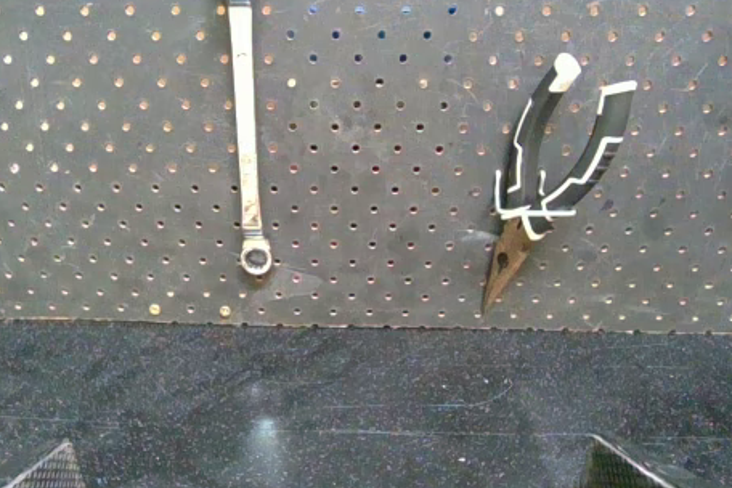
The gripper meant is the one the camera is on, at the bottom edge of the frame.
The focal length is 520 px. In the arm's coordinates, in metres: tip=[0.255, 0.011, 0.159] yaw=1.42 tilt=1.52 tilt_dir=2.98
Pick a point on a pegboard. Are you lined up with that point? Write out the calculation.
Pegboard: pixel (24, 111)
Where the gripper would land if lowered vertically: below the picture
Gap right in the picture ≈ -0.198 m
Gap up in the picture ≈ 0.254 m
Picture right, in the arm's axes = (cos(yaw), sin(yaw)) = (cos(1.42), sin(1.42)) = (0.150, 0.989)
Picture up, in the arm's axes = (-sin(yaw), cos(yaw)) = (-0.989, 0.150)
Move = gap right × picture right + gap up × picture up = -0.198 × (0.150, 0.989) + 0.254 × (-0.989, 0.150) = (-0.281, -0.158) m
Target = tip + move = (0.255, 0.011) + (-0.281, -0.158) = (-0.026, -0.147) m
Length of the move = √((-0.281)² + (-0.158)²) = 0.322 m
Lined up (within 0.02 m)? 0.322 ≥ 0.02, so no
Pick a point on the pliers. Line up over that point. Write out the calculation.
Pliers: pixel (530, 199)
Where the gripper would land if lowered vertically: below the picture
Gap right in the picture ≈ 0.121 m
Gap up in the picture ≈ 0.251 m
Picture right, in the arm's axes = (cos(yaw), sin(yaw)) = (cos(1.42), sin(1.42)) = (0.150, 0.989)
Picture up, in the arm's axes = (-sin(yaw), cos(yaw)) = (-0.989, 0.150)
Move = gap right × picture right + gap up × picture up = 0.121 × (0.150, 0.989) + 0.251 × (-0.989, 0.150) = (-0.230, 0.157) m
Target = tip + move = (0.255, 0.011) + (-0.230, 0.157) = (0.025, 0.168) m
Length of the move = √((-0.230)² + 0.157²) = 0.278 m
Already lined up (within 0.02 m)? 0.278 ≥ 0.02, so no
